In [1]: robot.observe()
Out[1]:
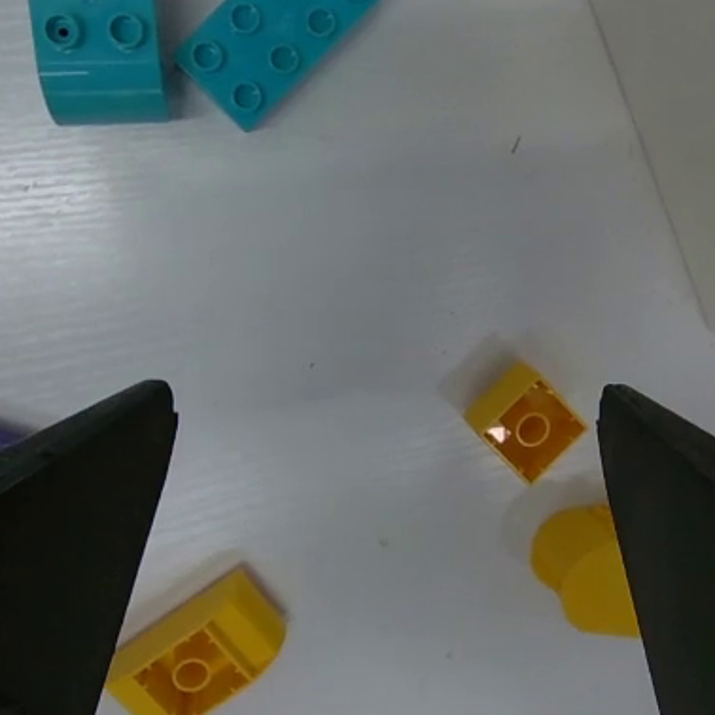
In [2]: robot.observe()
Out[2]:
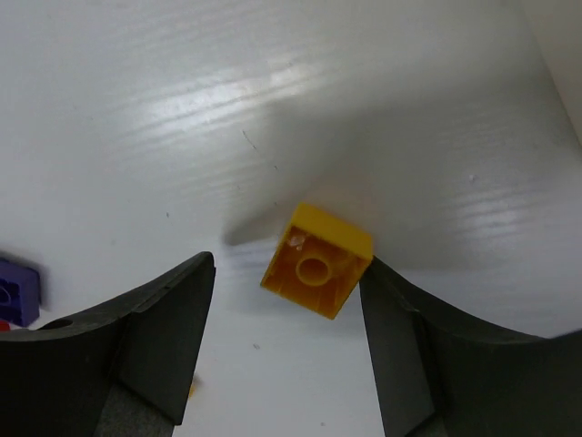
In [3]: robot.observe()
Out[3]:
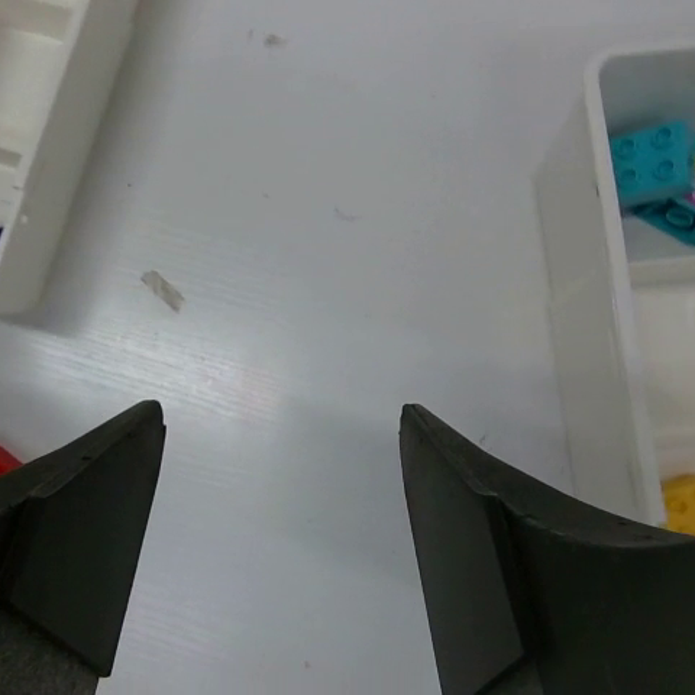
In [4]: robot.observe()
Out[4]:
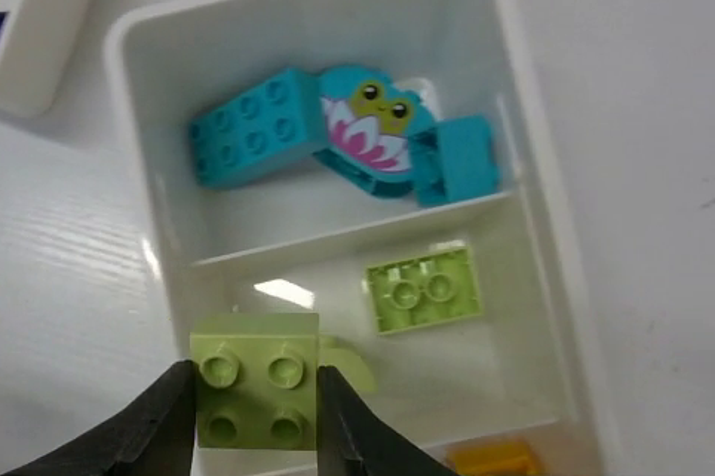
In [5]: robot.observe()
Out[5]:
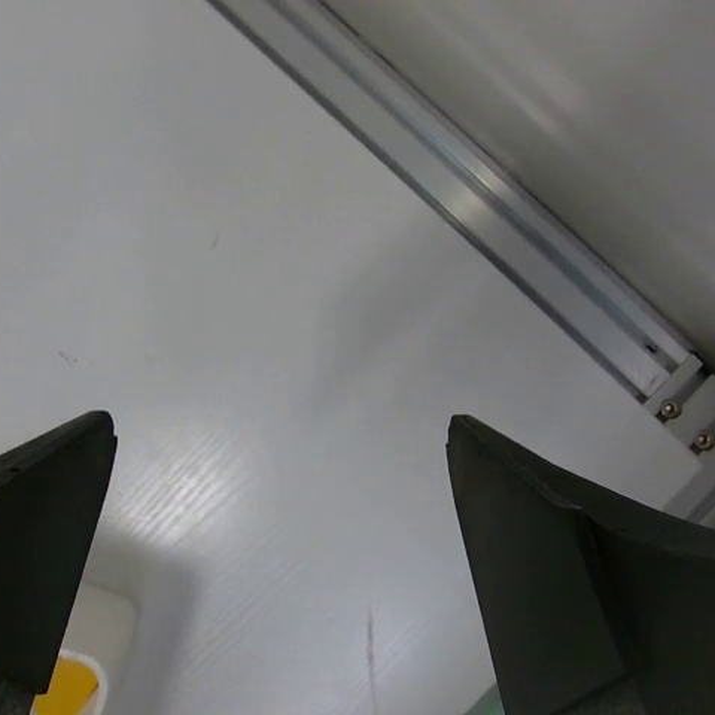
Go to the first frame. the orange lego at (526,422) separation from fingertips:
0.138 m
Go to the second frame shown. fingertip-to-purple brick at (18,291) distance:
0.139 m
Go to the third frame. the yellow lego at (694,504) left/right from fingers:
right: 0.207 m
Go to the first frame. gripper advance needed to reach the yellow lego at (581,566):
0.023 m
